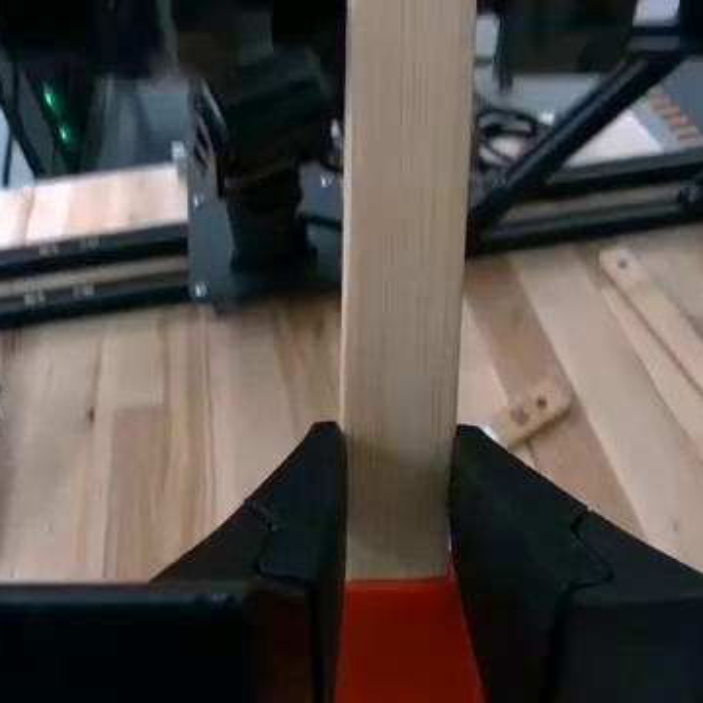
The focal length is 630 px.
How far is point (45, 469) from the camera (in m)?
0.390
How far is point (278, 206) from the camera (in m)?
0.430
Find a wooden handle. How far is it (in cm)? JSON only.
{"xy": [411, 36], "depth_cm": 8.9}
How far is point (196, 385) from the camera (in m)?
0.427
